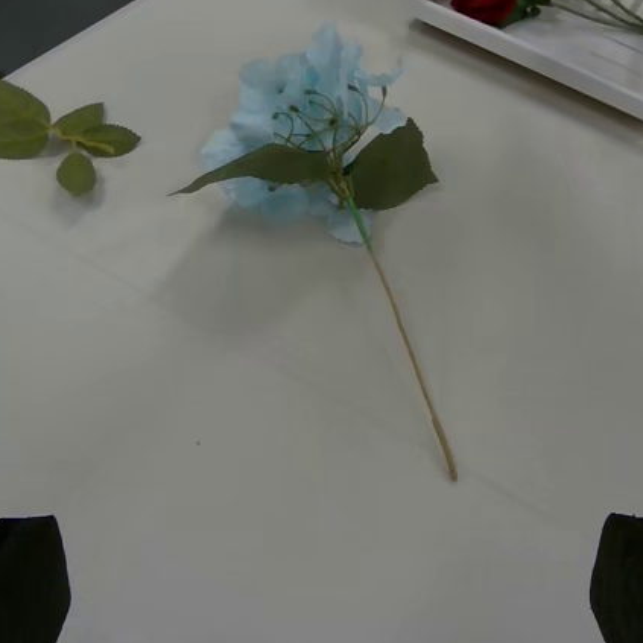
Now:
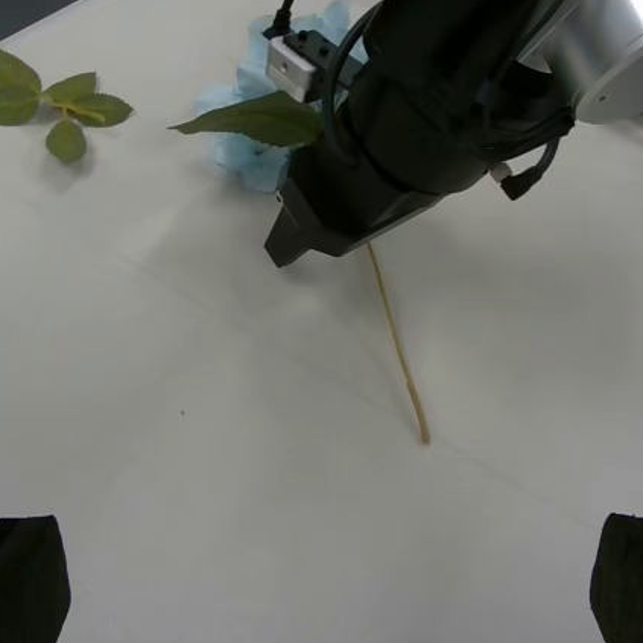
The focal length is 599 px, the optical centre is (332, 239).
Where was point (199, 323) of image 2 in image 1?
[211, 350]
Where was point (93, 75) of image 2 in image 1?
[100, 105]
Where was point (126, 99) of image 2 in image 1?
[134, 129]
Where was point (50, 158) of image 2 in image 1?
[61, 191]
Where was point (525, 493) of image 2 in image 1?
[537, 512]
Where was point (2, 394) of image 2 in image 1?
[20, 428]
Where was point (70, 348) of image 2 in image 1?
[85, 380]
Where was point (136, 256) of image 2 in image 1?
[147, 285]
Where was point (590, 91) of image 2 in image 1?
moved
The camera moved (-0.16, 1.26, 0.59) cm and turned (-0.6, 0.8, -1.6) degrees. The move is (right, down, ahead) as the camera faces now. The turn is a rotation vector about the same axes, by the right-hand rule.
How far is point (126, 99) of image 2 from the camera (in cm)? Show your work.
Match in image 1: (134, 129)
Lens distortion: small
Corrected for the turn = (134, 129) rotated by (0.6, -0.8, 1.6) degrees = (128, 116)
Shift in y = 116 - 99 = 17 px
Pixels from centre = 116 - 239 = -123 px
Depth = (focal length · move down - pixels from centre · move ahead) / shift = (599 · 1.26 - (-123) · 0.59) / 17 = (754.74 - (-72.57)) / 17 = 827.31 / 17 = 48.7 cm
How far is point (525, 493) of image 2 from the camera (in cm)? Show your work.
Match in image 1: (537, 512)
Lens distortion: small
Corrected for the turn = (537, 512) rotated by (0.6, -0.8, 1.6) degrees = (519, 509)
Shift in y = 509 - 493 = 16 px
Pixels from centre = 509 - 239 = 270 px
Depth = (focal length · move down - pixels from centre · move ahead) / shift = (599 · 1.26 - 270 · 0.59) / 16 = (754.74 - 159.3) / 16 = 595.44 / 16 = 37.2 cm
